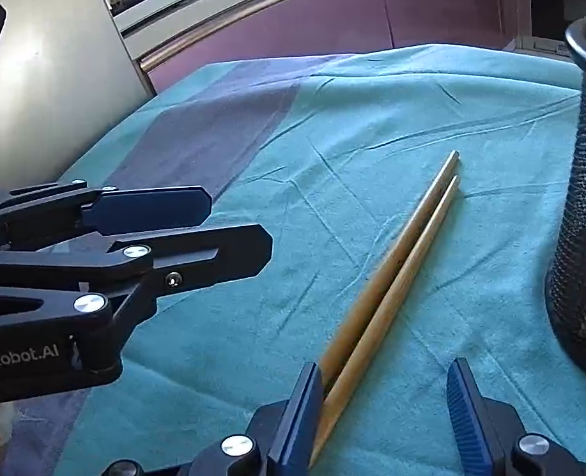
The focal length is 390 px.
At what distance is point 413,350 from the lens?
120 mm

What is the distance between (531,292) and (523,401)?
0.135ft

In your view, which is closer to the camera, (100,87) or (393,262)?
(393,262)

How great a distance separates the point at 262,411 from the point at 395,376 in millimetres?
47

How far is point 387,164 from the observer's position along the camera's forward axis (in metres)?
0.19

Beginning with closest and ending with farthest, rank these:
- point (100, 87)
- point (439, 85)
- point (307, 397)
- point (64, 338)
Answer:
point (64, 338)
point (307, 397)
point (439, 85)
point (100, 87)

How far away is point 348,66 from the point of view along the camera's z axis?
0.953ft

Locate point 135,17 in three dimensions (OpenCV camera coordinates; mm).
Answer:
(-353, -457, 683)

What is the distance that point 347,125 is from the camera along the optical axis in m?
0.23

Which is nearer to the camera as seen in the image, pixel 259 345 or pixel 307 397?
pixel 307 397

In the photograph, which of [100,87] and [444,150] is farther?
[100,87]

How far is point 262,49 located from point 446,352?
747 mm

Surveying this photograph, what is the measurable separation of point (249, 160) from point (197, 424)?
0.16 meters

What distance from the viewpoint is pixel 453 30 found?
127.1 centimetres

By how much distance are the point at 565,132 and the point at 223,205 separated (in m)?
0.19

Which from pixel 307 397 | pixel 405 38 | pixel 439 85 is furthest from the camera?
pixel 405 38

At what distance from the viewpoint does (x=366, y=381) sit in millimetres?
119

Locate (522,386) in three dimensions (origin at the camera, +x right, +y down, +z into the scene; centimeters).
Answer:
(6.8, 4.5, 9.7)

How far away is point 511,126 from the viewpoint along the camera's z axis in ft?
0.60

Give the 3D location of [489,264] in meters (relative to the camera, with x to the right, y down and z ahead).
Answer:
(0.072, 0.009, 0.132)

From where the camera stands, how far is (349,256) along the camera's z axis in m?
0.16

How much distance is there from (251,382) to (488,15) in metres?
1.99

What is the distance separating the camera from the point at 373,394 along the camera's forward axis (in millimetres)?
115
